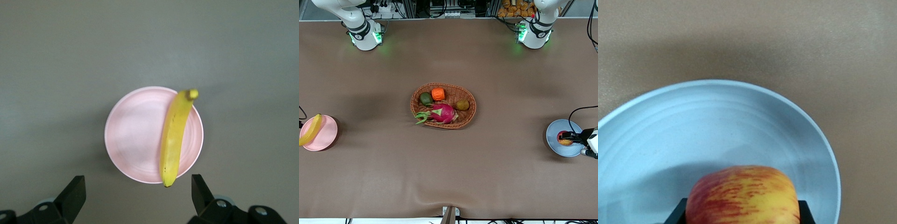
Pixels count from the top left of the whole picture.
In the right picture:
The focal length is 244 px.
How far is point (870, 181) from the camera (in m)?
0.242
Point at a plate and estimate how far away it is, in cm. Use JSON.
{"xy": [682, 132], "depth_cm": 16.6}
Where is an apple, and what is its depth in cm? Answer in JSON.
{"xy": [743, 220], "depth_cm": 10.7}
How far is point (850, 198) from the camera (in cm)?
23.8
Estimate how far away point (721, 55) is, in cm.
17.0
